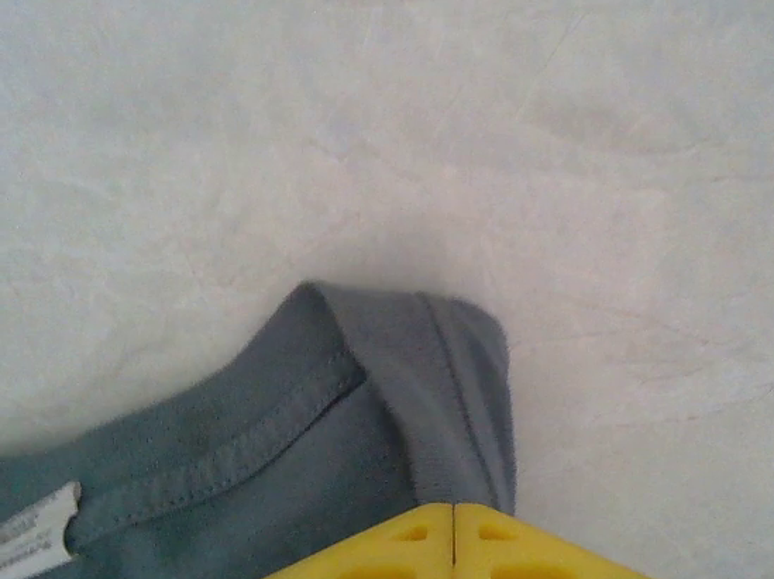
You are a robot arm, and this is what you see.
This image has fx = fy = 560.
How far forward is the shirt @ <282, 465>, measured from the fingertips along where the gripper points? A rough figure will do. 4 centimeters from the fingertips.
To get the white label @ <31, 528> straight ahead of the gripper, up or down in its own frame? The gripper should go down.
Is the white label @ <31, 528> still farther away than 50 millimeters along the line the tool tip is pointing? no
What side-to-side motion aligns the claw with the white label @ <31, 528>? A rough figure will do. 10 centimeters left, approximately.
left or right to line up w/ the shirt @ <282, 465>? Left for the shirt @ <282, 465>.
